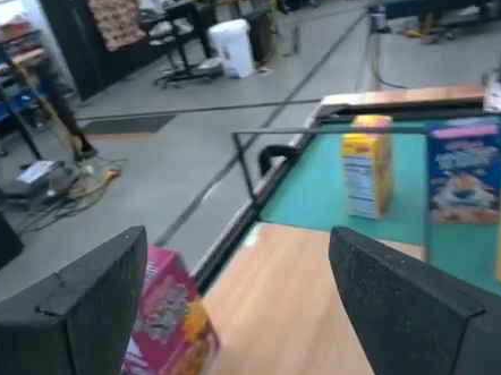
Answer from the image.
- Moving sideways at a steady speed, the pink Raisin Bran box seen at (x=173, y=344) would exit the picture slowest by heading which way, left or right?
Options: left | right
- right
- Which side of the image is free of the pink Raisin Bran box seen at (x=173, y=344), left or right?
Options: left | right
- right
